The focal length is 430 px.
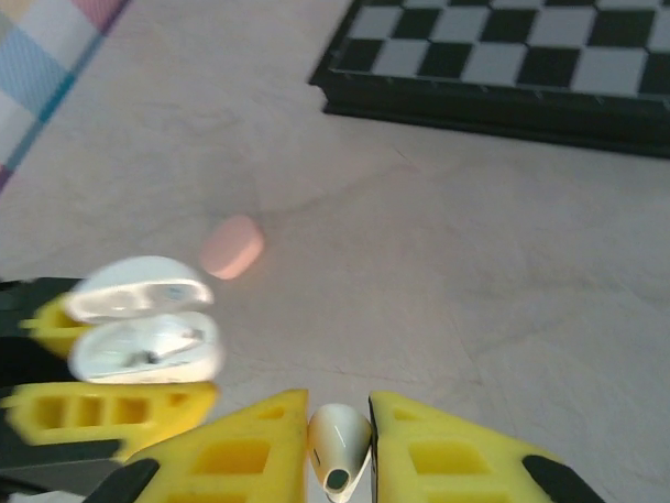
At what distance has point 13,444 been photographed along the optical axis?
12.8 cm

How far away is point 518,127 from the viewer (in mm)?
342

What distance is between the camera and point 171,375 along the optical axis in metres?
0.147

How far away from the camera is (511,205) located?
0.330 m

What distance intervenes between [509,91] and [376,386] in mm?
239

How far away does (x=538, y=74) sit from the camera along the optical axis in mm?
321

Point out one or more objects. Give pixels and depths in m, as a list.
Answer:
- closed pink case (231, 245): 0.370 m

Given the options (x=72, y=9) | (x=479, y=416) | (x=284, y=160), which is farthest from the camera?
(x=72, y=9)

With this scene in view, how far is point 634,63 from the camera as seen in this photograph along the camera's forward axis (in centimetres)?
29.9

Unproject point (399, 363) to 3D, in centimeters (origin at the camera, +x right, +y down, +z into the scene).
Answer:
(4.6, 8.0, 30.8)

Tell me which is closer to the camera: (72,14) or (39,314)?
(39,314)

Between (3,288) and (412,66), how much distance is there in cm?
32.6

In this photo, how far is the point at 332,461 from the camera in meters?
0.077

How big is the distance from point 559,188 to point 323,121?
8.78 inches

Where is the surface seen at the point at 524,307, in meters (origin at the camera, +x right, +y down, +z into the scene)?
(0.130, 0.039, 0.297)

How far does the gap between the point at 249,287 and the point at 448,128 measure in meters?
0.221

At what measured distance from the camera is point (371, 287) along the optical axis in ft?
1.112

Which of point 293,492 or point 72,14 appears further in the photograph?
point 72,14
